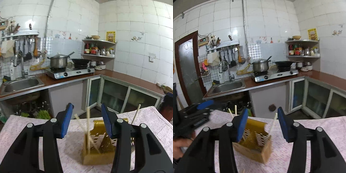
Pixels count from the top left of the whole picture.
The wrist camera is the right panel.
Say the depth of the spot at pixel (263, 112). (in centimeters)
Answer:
123.3 cm.
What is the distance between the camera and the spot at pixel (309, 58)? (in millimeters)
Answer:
1502 mm.
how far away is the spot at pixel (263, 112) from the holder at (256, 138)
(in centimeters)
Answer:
98.6 cm.
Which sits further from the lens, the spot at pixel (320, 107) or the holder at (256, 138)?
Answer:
The spot at pixel (320, 107).
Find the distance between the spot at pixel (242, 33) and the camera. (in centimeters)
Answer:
124.0 cm.
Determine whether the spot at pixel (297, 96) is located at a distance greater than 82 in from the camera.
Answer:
No.
